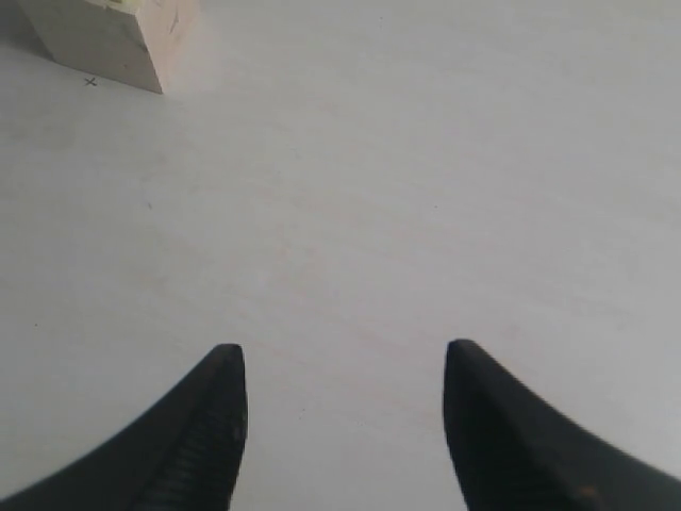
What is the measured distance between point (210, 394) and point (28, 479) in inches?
10.77

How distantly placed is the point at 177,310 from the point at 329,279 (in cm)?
9.9

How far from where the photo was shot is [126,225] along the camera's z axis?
34.7cm

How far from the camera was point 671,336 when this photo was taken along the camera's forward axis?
0.365 m

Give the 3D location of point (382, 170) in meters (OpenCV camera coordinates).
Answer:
(0.032, -0.047, 0.381)

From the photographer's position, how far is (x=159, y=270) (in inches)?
13.36

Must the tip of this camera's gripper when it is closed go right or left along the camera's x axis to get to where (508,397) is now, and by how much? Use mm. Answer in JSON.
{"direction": "right", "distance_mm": 27}

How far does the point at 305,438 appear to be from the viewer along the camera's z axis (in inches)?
12.49

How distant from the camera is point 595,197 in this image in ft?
1.289

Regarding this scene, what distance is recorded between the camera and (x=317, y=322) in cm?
34.0

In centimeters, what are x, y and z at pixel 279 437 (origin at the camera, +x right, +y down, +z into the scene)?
(-3.6, 12.1, 31.6)

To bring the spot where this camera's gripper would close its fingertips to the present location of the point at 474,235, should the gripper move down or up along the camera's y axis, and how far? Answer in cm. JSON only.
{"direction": "up", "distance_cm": 3.3}

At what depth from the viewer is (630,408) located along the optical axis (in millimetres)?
345

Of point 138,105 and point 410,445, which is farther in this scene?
point 138,105

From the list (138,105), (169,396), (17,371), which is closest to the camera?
(169,396)

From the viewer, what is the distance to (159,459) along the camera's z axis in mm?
73

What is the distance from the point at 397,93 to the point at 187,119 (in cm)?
15.8

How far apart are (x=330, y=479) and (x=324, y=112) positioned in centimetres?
24.9

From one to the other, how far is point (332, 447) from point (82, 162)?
248mm

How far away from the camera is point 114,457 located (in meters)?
0.074

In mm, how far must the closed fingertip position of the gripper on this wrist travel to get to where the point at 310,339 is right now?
219

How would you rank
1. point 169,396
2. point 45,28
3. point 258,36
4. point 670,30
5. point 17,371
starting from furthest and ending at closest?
1. point 670,30
2. point 258,36
3. point 45,28
4. point 17,371
5. point 169,396

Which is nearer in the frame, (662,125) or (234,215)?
(234,215)

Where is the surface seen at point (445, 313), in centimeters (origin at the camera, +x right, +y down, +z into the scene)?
(7.1, 5.3, 35.2)

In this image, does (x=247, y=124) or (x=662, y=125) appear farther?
(x=662, y=125)

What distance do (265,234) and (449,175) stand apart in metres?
0.142

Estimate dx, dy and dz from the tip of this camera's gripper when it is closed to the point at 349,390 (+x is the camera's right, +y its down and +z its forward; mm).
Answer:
(5, 63, 209)
